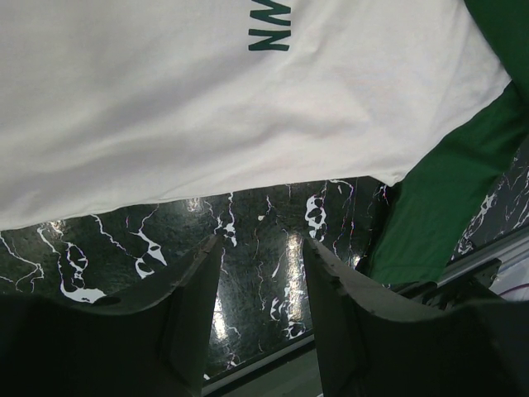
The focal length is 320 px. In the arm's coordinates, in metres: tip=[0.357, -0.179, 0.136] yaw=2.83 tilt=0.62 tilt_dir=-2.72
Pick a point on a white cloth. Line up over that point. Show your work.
White cloth: at (136, 101)
Spot straight below the gripper: (190, 165)
Offset right in the picture: about -0.030 m
Offset up in the picture: about 0.048 m
Picture right, in the arm's axes = (cos(yaw), sin(yaw)) = (cos(2.83), sin(2.83)) = (-0.952, 0.307)
Picture up, in the arm's axes = (-sin(yaw), cos(yaw)) = (-0.307, -0.952)
Move = offset right * picture right + offset up * picture up = -0.030 * (-0.952, 0.307) + 0.048 * (-0.307, -0.952) = (0.014, -0.055) m
Target = tip + move = (0.357, -0.179) + (0.014, -0.055) = (0.371, -0.234) m
Distance to move = sqrt(0.014^2 + (-0.055)^2) = 0.057 m
Already lined up (within 0.02 m)? 0.057 >= 0.02, so no
